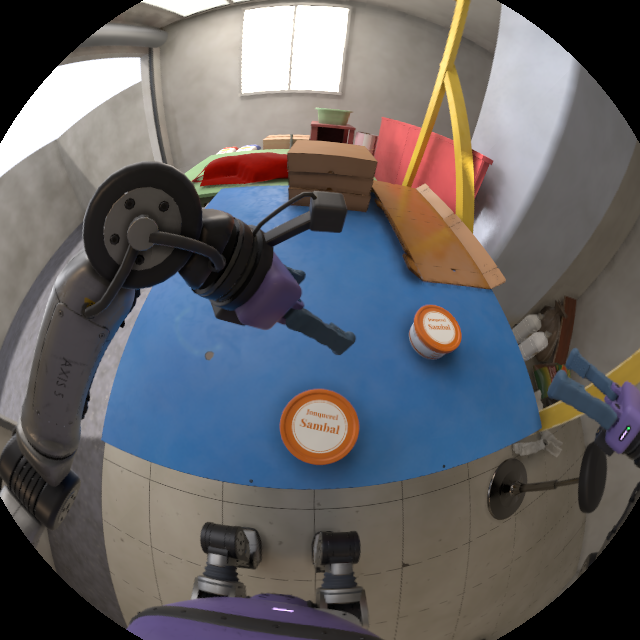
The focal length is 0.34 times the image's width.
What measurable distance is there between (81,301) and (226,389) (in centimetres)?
26.6

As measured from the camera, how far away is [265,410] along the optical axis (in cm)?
29.6

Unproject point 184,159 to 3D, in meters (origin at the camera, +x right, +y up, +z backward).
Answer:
(-1.798, 2.129, -1.977)

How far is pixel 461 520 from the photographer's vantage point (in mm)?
618

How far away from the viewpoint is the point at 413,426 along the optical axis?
0.29 metres

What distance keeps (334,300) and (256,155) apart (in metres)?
0.90

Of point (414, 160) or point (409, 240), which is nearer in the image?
point (409, 240)

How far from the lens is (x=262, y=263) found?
0.14m

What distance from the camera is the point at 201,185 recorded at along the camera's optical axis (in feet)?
2.53

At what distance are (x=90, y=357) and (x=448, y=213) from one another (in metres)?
1.00

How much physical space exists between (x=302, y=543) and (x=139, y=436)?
34.40 inches

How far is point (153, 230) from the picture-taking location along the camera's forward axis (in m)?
0.07

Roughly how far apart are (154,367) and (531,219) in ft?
4.26

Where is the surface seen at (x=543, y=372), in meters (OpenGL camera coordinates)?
(1.683, -0.395, -1.009)

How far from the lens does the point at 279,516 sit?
26.16 inches

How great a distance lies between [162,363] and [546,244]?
4.880 ft

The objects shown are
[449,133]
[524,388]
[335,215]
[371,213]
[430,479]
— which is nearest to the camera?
[335,215]

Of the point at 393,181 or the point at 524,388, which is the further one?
the point at 393,181

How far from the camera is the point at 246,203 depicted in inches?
25.29

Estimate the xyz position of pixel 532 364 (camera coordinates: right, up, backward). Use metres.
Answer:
(1.731, -0.363, -1.172)

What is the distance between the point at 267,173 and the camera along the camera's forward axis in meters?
0.78

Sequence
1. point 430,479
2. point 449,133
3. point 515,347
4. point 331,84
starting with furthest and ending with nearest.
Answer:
1. point 449,133
2. point 331,84
3. point 430,479
4. point 515,347

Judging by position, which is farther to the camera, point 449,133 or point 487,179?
point 449,133
